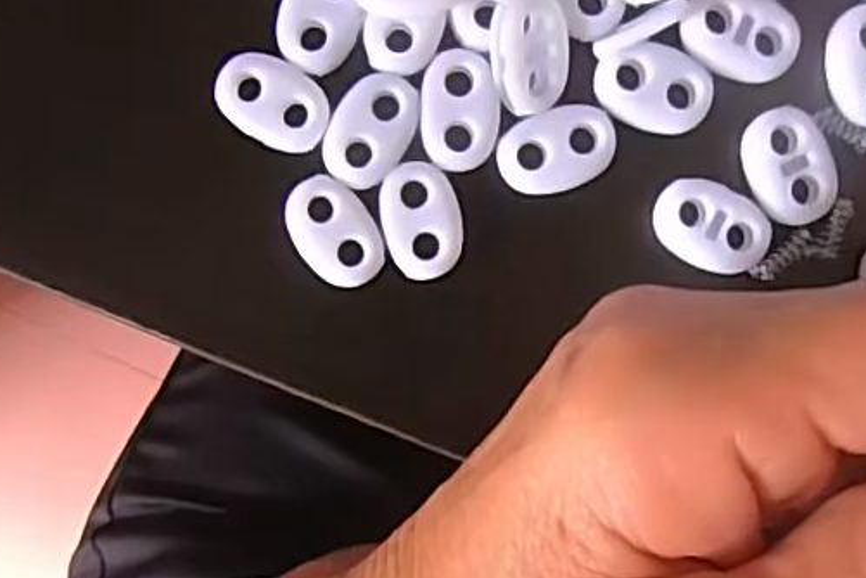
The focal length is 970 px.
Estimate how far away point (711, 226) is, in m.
0.185
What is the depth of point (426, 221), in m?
0.186
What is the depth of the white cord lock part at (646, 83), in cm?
18.4
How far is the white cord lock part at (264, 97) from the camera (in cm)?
18.6
